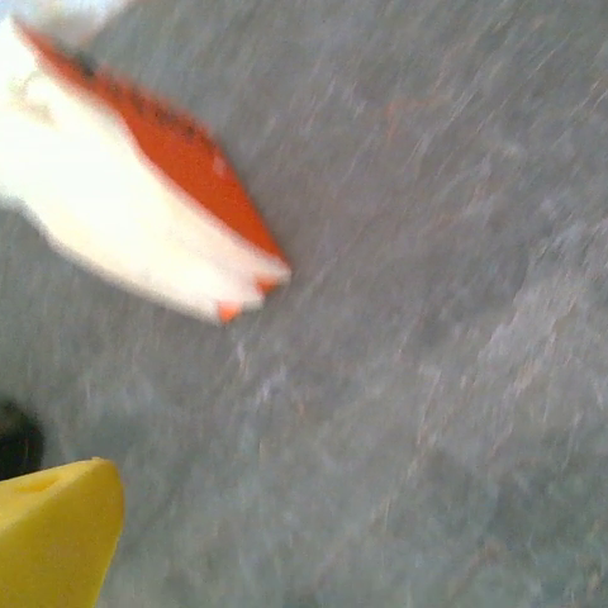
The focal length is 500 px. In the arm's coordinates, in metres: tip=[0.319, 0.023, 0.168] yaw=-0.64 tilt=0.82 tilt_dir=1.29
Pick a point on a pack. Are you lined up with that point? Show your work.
Pack: at (123, 215)
Going straight down, the gripper lands at: (487, 465)
Error right in the picture: about -0.149 m
Error up in the picture: about 0.113 m
Picture right, in the arm's axes = (cos(yaw), sin(yaw)) = (cos(-0.64), sin(-0.64)) = (0.802, -0.597)
Picture up, in the arm's axes = (-sin(yaw), cos(yaw)) = (0.597, 0.802)
Move = error right * picture right + error up * picture up = -0.149 * (0.802, -0.597) + 0.113 * (0.597, 0.802) = (-0.052, 0.180) m
New position = tip + move = (0.319, 0.023) + (-0.052, 0.180) = (0.267, 0.203) m
Distance to move = sqrt((-0.052)^2 + 0.180^2) = 0.187 m
Lined up (within 0.02 m)? 0.187 >= 0.02, so no
